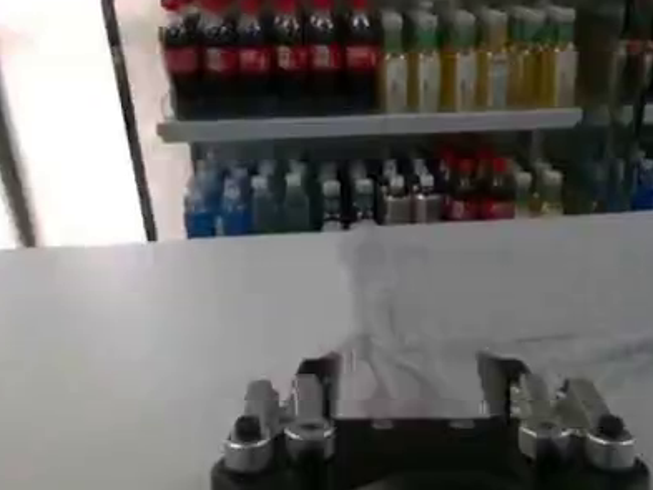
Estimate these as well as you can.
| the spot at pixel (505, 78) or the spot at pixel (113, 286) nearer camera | The spot at pixel (113, 286). |
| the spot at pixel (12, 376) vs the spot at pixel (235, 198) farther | The spot at pixel (235, 198). |
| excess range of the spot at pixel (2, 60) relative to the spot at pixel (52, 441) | 1.462 meters. |
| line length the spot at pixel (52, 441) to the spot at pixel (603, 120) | 1.110 meters. |
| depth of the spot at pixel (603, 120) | 1.056 meters. |
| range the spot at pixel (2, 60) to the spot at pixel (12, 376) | 1.742 meters. |
